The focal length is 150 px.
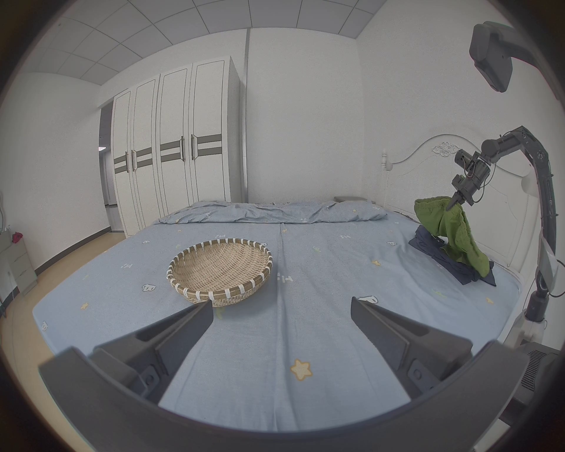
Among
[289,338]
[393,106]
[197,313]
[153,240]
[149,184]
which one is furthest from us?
[149,184]

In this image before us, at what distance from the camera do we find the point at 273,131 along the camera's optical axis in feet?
5.469

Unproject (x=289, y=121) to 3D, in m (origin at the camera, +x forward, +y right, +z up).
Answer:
(1.635, 0.086, 1.281)

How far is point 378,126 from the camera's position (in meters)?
1.343

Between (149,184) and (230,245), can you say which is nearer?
(230,245)

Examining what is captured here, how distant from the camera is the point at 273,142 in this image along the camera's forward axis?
1.714 m

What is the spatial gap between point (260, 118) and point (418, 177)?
1.754 meters

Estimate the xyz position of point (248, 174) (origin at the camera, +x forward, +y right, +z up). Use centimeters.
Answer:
(181.9, -42.4, 65.3)

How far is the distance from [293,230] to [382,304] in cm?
53.8

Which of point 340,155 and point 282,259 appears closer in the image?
point 282,259

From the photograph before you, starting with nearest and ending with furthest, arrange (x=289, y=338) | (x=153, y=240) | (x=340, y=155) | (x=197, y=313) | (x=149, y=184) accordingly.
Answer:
1. (x=197, y=313)
2. (x=289, y=338)
3. (x=153, y=240)
4. (x=149, y=184)
5. (x=340, y=155)

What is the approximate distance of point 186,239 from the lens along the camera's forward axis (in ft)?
2.196

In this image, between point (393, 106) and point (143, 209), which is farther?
point (143, 209)

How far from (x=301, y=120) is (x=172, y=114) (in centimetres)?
143.8

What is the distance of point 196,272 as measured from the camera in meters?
0.406

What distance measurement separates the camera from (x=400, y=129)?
1014 mm

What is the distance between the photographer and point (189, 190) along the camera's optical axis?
52.59 inches

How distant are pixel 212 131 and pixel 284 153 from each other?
0.883 m

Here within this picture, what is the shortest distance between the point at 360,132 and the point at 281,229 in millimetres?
1864

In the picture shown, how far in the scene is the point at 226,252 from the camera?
1.625 feet

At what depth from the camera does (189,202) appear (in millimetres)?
1377

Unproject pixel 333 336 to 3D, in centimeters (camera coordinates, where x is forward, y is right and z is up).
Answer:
(24.4, 9.7, -21.1)

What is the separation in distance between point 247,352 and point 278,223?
27.87 inches
